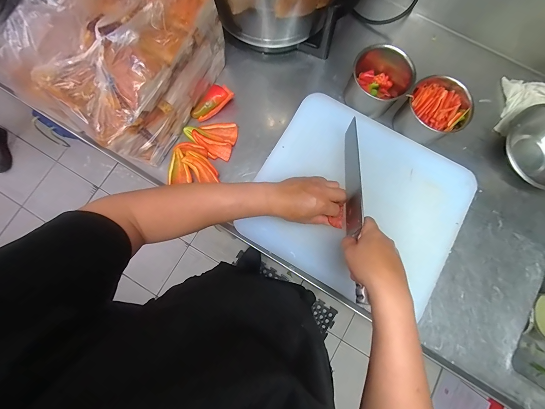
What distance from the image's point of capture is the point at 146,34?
39.4 cm

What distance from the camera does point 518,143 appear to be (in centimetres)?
54.6

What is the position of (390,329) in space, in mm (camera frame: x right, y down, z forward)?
(143, 151, 305)

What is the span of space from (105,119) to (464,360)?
0.761 metres

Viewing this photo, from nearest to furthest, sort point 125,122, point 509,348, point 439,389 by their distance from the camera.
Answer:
point 125,122 < point 509,348 < point 439,389

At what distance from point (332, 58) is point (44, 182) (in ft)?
5.368

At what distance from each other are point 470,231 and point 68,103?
0.768 metres

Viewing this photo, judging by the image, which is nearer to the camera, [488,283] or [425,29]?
[488,283]

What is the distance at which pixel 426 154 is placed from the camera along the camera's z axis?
1.708 feet

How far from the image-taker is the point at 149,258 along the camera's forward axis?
127.9cm

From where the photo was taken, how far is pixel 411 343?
300 millimetres

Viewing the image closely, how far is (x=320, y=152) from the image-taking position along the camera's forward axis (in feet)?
1.709

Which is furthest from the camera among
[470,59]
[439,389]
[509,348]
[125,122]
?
[439,389]

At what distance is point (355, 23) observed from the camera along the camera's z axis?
0.626 metres

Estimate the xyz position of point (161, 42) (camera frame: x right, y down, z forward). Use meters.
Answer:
(-0.177, -0.258, 0.403)

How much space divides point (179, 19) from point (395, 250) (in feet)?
1.614

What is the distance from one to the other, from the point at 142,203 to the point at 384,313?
344 mm

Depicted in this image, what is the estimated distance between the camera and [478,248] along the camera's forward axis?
51.4 cm

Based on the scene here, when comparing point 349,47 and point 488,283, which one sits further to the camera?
point 349,47

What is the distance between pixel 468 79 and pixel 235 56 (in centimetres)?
54.6

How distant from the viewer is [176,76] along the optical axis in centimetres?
44.4

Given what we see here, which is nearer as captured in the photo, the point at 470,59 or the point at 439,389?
the point at 470,59

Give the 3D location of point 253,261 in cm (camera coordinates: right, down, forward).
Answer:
(-9.9, 29.3, 130.0)
